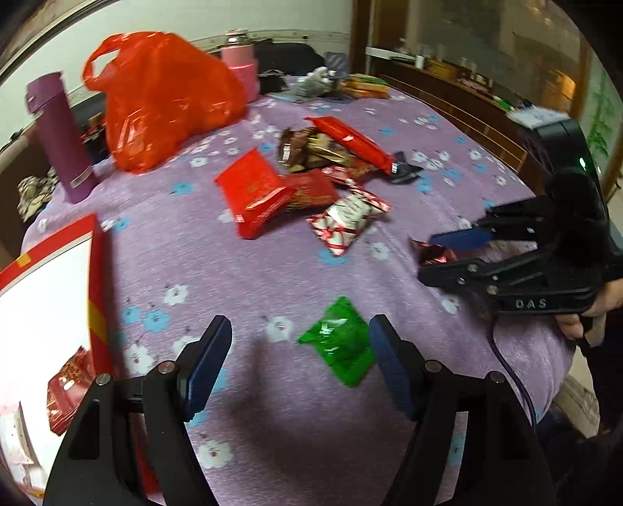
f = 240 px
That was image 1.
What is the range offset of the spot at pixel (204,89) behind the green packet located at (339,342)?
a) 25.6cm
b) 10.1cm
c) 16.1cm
c) 16.1cm
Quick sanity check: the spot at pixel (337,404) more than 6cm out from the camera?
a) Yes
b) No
a) Yes
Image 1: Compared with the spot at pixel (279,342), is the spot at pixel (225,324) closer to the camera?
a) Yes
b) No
a) Yes
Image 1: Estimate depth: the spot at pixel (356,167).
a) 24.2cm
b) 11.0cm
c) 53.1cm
a) 24.2cm
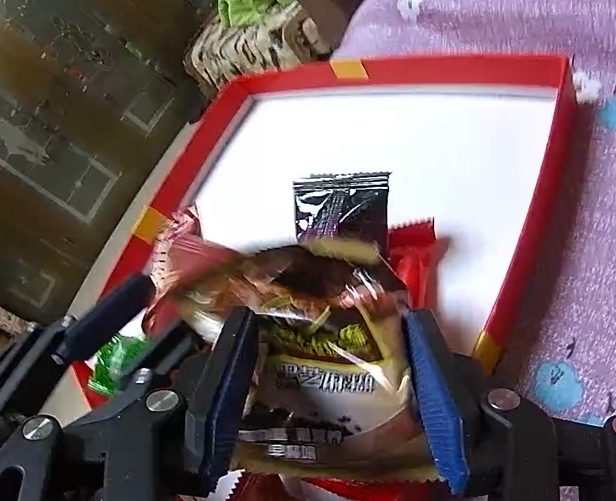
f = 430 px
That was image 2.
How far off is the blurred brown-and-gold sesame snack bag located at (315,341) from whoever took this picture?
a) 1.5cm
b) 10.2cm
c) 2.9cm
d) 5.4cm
b) 10.2cm
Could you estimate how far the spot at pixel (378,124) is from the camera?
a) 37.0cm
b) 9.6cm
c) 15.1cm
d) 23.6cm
d) 23.6cm
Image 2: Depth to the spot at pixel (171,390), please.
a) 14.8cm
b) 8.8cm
b) 8.8cm
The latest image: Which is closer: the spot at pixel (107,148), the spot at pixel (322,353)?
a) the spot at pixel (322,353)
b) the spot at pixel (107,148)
a) the spot at pixel (322,353)
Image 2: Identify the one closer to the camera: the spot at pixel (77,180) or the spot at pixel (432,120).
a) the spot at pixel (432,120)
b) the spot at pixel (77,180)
a) the spot at pixel (432,120)
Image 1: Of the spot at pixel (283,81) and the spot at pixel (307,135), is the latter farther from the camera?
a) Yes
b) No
b) No
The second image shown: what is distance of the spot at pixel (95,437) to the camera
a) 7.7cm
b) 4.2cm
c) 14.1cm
a) 7.7cm
